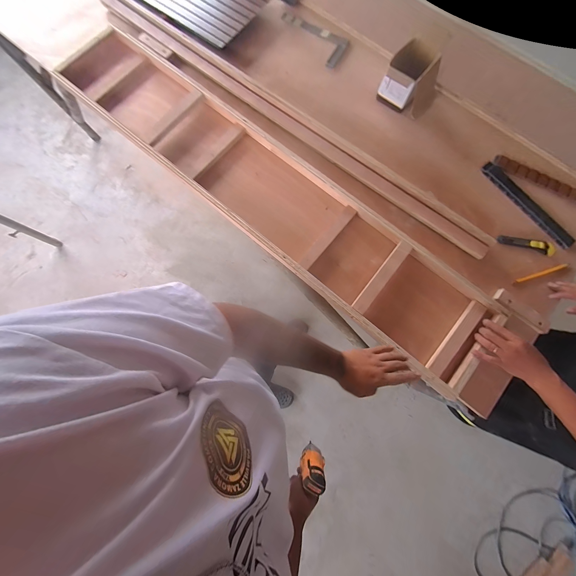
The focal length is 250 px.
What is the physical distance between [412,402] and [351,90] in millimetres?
1427

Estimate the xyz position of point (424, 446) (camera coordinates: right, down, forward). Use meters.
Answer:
(0.738, 0.852, 1.353)

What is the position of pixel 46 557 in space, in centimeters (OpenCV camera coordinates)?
(-10.6, 11.8, 11.0)

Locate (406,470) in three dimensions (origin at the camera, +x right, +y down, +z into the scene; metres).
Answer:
(0.639, 0.984, 1.358)

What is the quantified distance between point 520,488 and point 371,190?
1.710m

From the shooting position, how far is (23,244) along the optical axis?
157.3 cm

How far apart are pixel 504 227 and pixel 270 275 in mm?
1103

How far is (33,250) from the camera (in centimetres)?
161.0

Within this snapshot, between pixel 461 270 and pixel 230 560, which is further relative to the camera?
pixel 461 270

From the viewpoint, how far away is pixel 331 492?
1.320 metres

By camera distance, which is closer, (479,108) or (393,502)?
(479,108)

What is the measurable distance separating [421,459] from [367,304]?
49.71 inches

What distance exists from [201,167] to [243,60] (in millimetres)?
379

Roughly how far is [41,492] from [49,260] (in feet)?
7.011

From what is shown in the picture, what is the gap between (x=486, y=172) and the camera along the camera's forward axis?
72.7 centimetres

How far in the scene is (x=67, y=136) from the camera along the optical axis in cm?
179.7

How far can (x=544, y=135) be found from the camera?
77.2 centimetres

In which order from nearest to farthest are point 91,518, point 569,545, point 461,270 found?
point 91,518
point 461,270
point 569,545

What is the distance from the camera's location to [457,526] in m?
1.318

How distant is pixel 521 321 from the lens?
0.602 m

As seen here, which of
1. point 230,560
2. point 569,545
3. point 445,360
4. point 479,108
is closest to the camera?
point 230,560

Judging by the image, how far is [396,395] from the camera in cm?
136.4

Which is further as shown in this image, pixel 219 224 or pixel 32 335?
pixel 219 224
